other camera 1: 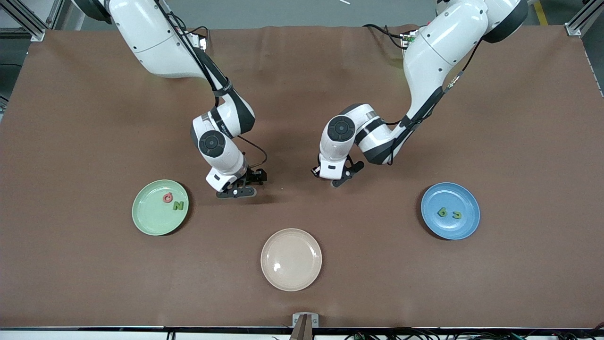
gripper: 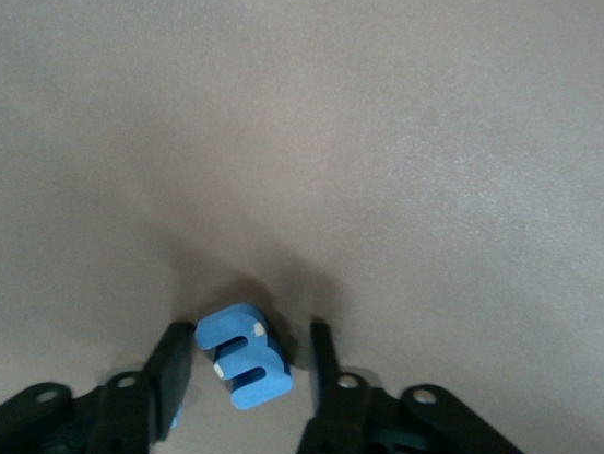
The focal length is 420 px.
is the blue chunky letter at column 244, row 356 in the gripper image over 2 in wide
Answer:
nope
